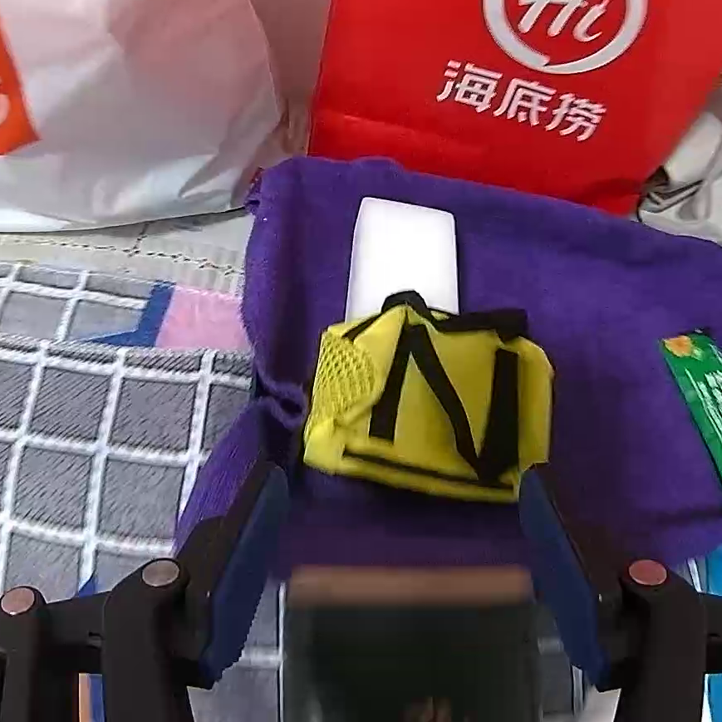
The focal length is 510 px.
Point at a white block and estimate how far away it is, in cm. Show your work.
Pixel: (404, 257)
Edge pixels: (351, 259), (457, 259)
Apparent size = 457 - 351 = 106 px
Actual size ~ 5.3 cm
Distance = focal length * actual size / apparent size = 510 * 5.3 / 106 = 25.5 cm
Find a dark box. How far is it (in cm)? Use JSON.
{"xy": [412, 698], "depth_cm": 12.0}
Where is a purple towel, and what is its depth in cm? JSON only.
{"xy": [586, 299], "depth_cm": 31.0}
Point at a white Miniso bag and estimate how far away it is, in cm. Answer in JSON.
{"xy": [38, 17], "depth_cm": 11.5}
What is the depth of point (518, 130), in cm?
27.6
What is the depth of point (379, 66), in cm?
24.6
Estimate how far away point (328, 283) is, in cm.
25.9
